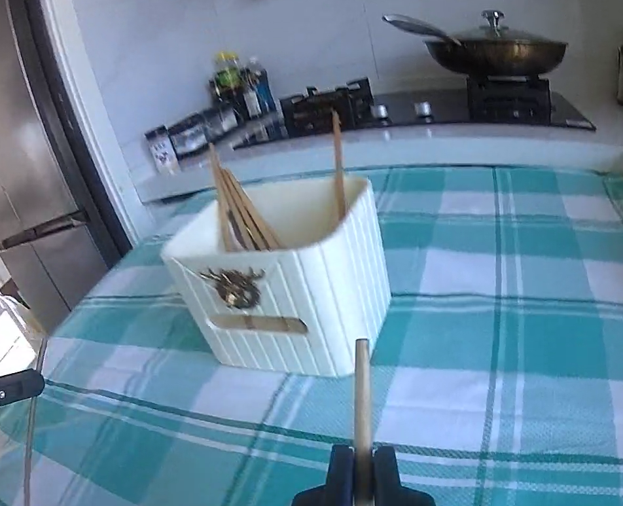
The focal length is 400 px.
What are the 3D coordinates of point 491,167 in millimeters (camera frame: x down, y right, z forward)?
(-154, 290, 613)

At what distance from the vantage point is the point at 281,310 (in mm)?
297

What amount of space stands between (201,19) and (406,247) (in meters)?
1.125

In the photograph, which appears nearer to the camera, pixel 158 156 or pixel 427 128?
pixel 427 128

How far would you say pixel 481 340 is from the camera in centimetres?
31.4

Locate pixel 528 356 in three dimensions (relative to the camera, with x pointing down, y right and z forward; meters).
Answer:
(0.078, 0.176, 0.284)

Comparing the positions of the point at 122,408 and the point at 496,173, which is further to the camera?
the point at 496,173

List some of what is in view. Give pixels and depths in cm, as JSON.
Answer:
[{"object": "glossy metal pan", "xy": [498, 54], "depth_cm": 66.8}, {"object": "ribbed cream plastic holder", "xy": [295, 283], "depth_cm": 27.6}]

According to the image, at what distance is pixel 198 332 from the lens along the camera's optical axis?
0.432m

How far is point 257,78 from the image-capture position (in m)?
1.216

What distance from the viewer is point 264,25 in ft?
3.859

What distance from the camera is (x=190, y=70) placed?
1108 mm

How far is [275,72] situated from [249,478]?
1.267 metres

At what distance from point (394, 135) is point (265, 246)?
1.408 ft

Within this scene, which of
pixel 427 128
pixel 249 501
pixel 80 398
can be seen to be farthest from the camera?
pixel 427 128

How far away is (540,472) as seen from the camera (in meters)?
0.199

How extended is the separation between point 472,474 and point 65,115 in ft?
3.349

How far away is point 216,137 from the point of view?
1.075m
